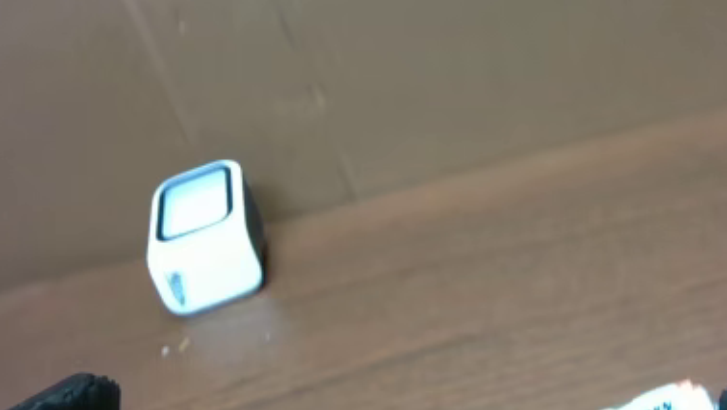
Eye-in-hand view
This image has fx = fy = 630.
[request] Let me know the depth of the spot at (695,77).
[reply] Around 54.8 cm.
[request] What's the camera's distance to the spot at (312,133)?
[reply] It's roughly 63.6 cm from the lens.
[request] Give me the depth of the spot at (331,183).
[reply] Depth: 65.9 cm.
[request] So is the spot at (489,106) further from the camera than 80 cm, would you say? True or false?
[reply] false
